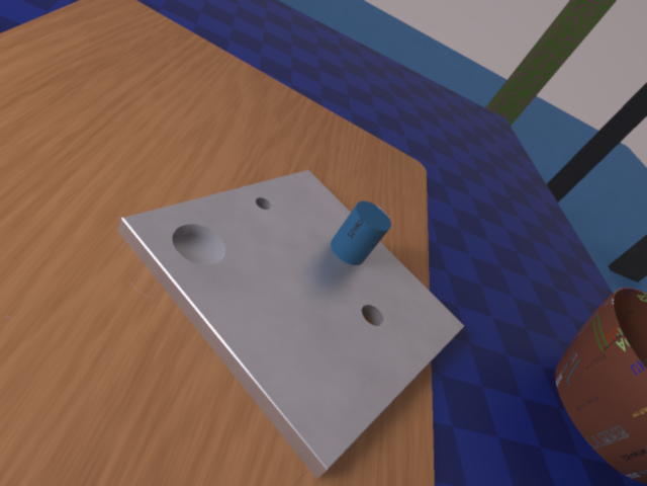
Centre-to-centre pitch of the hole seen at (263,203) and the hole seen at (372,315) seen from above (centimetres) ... 12.0
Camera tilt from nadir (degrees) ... 54
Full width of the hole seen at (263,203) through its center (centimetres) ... 1.4
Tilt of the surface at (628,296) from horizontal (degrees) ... 85
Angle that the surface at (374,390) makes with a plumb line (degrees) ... 90
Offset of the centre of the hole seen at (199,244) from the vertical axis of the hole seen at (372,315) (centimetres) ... 13.2
